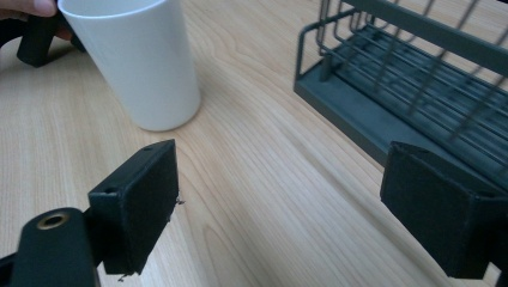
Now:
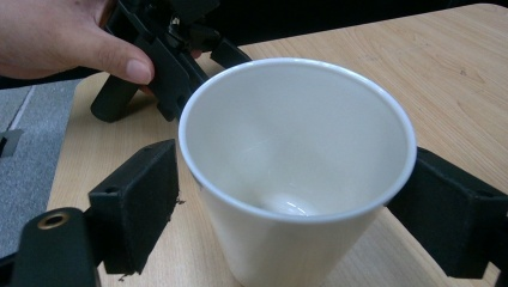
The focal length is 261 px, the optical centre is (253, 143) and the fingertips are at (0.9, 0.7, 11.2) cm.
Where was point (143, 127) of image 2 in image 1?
[66, 66]
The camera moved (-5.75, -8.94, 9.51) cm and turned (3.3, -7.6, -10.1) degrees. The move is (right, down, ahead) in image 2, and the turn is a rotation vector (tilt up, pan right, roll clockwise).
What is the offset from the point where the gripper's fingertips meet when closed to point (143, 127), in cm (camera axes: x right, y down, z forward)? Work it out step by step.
In image 1: (66, 66)
Lens distortion: small
With the camera's turn undone = (66, 66) rotated by (-3.3, 7.6, 10.1) degrees = (130, 62)
Disparity in y = 62 - 127 = -65 px
Pixels from centre = 62 - 143 = -81 px
Depth = (focal length × move down - pixels from centre × move ahead) / disparity = (261 × (-8.94) - (-81) × 9.51) / (-65) = (-2333.34 - (-770.31)) / (-65) = -1563.03 / (-65) = 24.0 cm
Right of the camera = (x - centre x) × depth / focal length = (143 - 253) × 24.0 / 261 = -10.1 cm
Down from the camera = (y - centre y) × depth / focal length = (127 - 143) × 24.0 / 261 = -1.5 cm
Offset = (right, down, depth) - fingertips = (-10.1, -1.5, 24.0) - (0.9, 0.7, 11.2) = (-11.0, -2.2, 12.8) cm
Between the fingers? no
